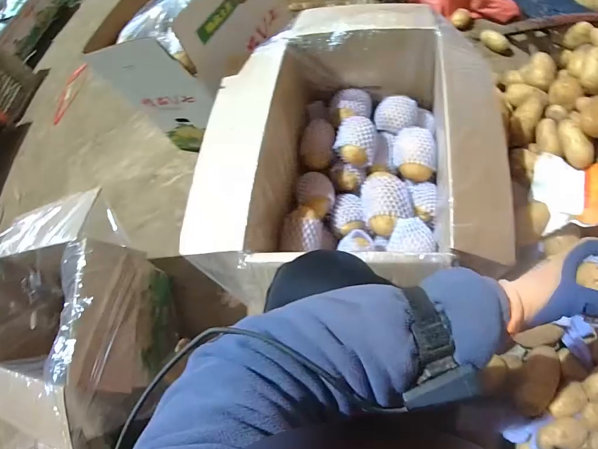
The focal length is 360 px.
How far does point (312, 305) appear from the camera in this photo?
0.294 metres

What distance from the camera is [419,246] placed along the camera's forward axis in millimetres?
566

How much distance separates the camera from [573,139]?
586mm

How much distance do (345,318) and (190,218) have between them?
383 mm

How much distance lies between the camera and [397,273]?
18.29 inches

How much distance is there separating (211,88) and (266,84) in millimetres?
202

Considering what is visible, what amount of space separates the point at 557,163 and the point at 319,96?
0.528 metres

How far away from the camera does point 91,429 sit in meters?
0.566

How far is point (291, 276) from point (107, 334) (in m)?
0.431

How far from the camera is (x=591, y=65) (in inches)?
24.49

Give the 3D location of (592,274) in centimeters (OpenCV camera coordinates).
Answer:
(29.2, 3.9, 27.5)

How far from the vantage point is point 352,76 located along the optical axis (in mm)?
707

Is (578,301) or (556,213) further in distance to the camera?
(556,213)

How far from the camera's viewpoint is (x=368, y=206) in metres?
0.651

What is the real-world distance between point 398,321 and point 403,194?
0.398 m

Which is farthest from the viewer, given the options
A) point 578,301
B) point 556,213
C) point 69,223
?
point 69,223

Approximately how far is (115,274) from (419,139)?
25.19 inches

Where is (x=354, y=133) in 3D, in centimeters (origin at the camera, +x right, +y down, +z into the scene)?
(10.1, -17.6, 67.6)

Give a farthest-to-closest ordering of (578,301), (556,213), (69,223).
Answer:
(69,223)
(556,213)
(578,301)

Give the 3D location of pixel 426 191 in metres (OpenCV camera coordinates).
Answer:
(0.237, -0.066, 0.655)

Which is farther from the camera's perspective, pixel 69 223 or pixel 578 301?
pixel 69 223

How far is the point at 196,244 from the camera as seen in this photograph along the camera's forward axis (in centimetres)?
56.5
